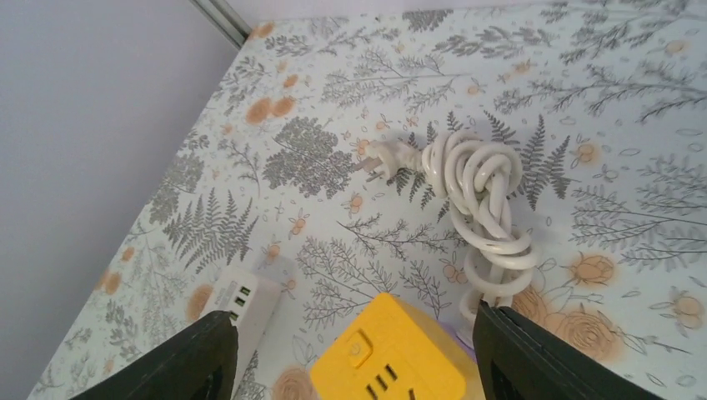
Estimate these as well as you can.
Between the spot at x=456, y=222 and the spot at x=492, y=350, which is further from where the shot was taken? The spot at x=456, y=222
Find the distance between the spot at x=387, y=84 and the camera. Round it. ~0.36 m
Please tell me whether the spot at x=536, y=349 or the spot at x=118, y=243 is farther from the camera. The spot at x=118, y=243
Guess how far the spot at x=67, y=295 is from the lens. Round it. ~0.49 m
